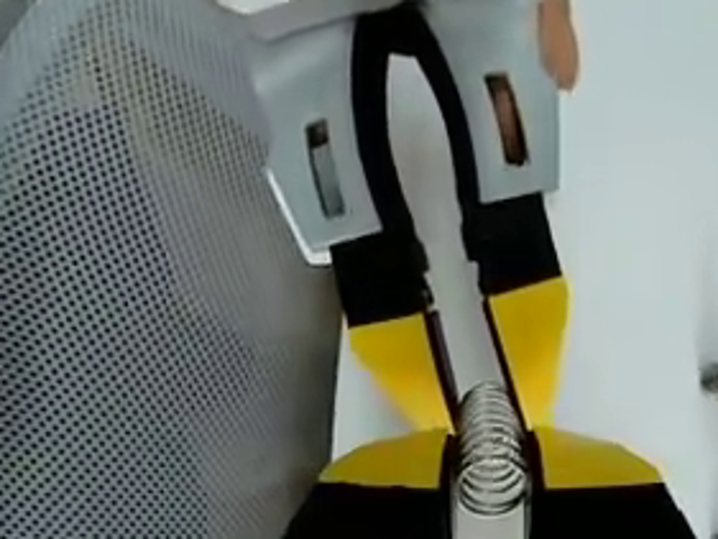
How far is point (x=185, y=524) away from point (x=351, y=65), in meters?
I get 0.20 m.
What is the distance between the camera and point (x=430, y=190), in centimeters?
Maybe 27 cm.
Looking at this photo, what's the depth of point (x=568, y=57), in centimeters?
It's roughly 14 cm from the lens.
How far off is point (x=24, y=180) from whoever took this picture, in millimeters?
It's about 164 mm away.
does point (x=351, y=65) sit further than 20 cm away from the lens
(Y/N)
N
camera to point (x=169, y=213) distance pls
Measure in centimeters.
Looks like 21 cm.
